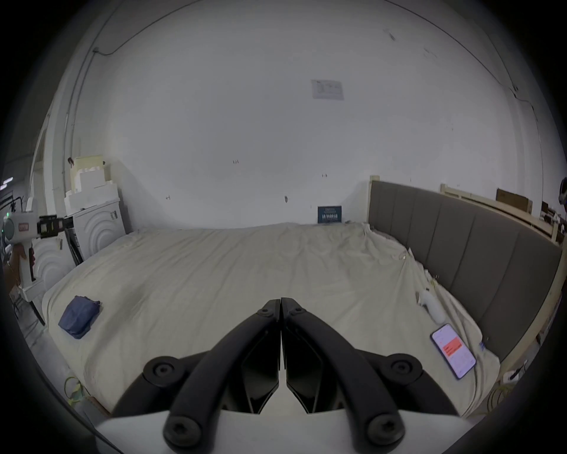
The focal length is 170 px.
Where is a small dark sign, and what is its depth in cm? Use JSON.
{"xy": [325, 213], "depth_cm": 117.7}
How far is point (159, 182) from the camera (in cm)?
113.2
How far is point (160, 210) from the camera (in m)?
1.210
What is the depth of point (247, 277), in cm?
58.6
